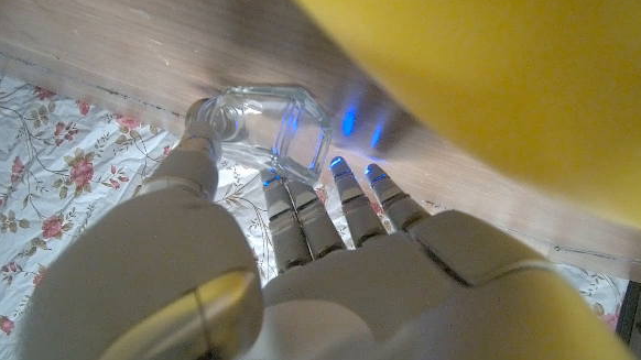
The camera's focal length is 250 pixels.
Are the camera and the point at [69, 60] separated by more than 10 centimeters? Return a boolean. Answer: True
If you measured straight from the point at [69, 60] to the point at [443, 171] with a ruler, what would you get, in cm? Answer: 33 centimeters or so.
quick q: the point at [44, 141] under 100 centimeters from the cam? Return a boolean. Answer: True
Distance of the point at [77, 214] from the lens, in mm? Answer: It's about 562 millimeters away.
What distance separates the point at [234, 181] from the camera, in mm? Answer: Depth: 576 millimeters.
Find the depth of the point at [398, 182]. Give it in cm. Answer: That's 26 centimeters.
